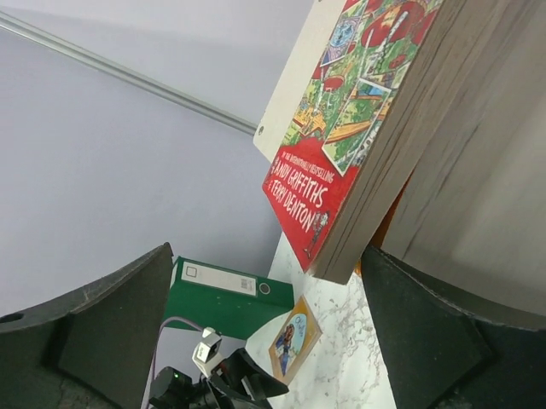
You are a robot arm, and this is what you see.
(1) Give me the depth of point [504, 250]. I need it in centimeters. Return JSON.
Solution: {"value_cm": 11.2}
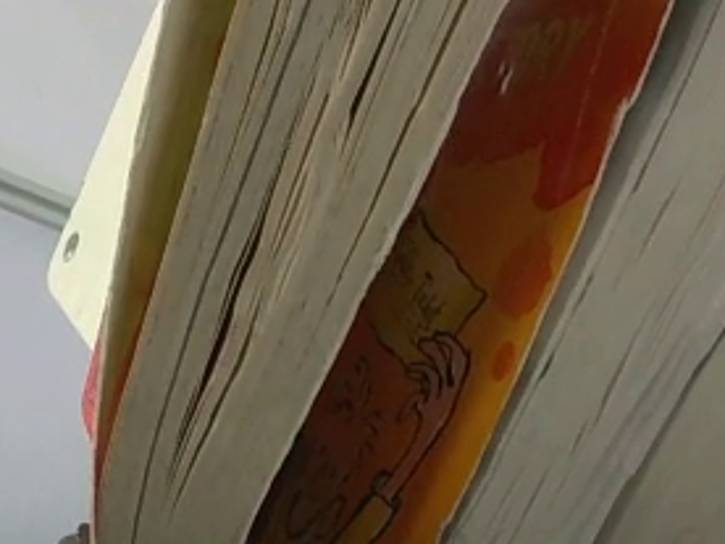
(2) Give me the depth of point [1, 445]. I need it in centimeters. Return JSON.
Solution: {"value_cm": 95.2}
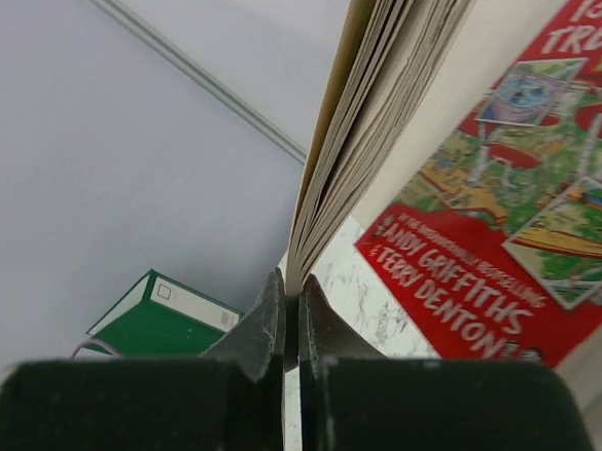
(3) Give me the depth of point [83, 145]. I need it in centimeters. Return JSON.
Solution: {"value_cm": 82.5}
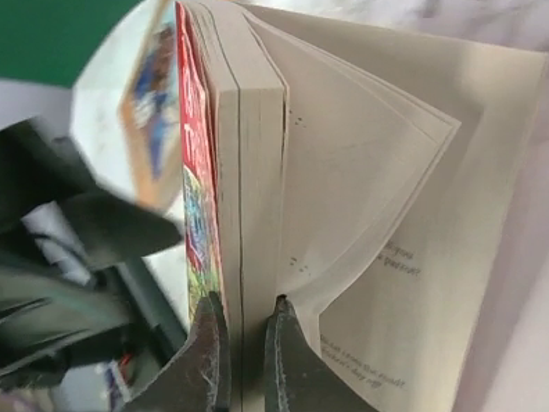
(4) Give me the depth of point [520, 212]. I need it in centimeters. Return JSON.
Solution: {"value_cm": 20.7}
